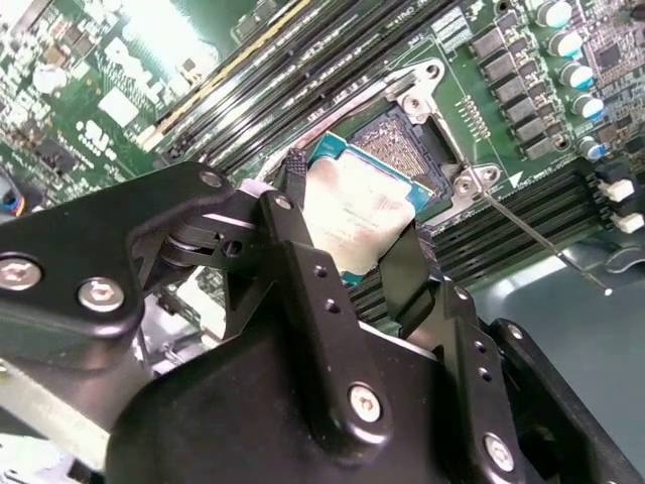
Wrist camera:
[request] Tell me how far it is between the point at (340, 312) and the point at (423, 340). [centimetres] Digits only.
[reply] 4.2
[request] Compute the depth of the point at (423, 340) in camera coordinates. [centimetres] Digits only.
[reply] 10.9
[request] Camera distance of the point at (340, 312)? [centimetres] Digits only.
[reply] 7.8
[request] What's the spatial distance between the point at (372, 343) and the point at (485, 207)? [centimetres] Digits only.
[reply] 13.4
